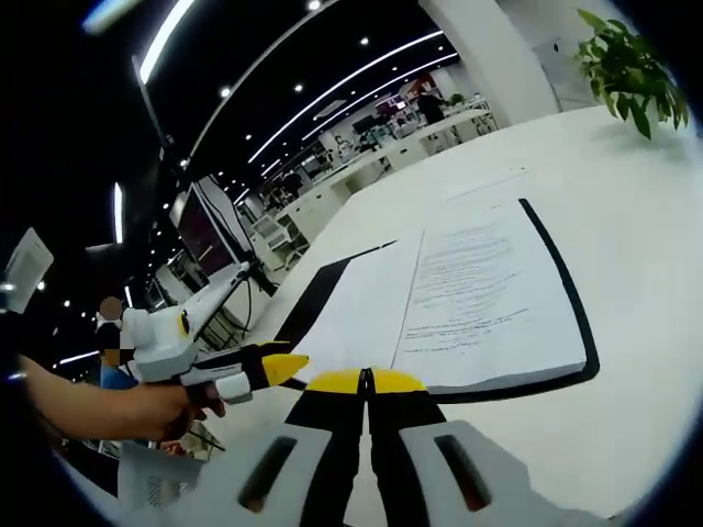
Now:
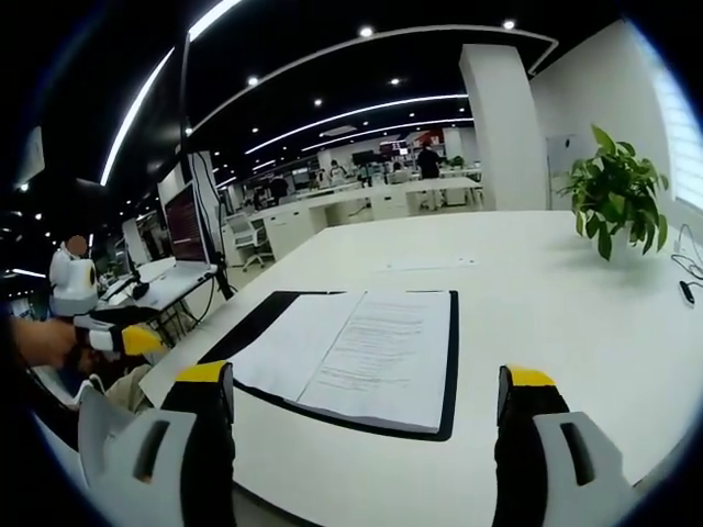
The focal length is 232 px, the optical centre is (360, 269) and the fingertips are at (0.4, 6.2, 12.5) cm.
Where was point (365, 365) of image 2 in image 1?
[460, 309]
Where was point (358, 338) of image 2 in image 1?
[438, 280]
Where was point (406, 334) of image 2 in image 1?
[495, 257]
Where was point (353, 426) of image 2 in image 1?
[474, 398]
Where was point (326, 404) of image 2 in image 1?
[429, 379]
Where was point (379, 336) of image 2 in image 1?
[462, 270]
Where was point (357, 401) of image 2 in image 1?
[470, 360]
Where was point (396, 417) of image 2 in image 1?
[528, 366]
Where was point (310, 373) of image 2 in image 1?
[394, 344]
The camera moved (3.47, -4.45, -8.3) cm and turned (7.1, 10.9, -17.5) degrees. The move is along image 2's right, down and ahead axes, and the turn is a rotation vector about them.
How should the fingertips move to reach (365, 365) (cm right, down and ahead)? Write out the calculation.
Match in image 1: (460, 309)
Lens distortion: too large to triangulate
Depth ≈ 31.6 cm
Right of the camera ≈ 0.7 cm
Down from the camera ≈ 13.8 cm
Offset = (right, down, depth) - fingertips = (0.7, 13.8, 31.6) - (0.4, 6.2, 12.5) = (0.3, 7.6, 19.1) cm
If I closed now, would that point be between the fingertips? no
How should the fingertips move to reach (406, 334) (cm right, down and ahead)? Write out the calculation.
Match in image 1: (495, 257)
Lens distortion: too large to triangulate
Depth ≈ 35.9 cm
Right of the camera ≈ 7.5 cm
Down from the camera ≈ 10.4 cm
Offset = (right, down, depth) - fingertips = (7.5, 10.4, 35.9) - (0.4, 6.2, 12.5) = (7.1, 4.2, 23.4) cm
If I closed now, would that point be between the fingertips? no
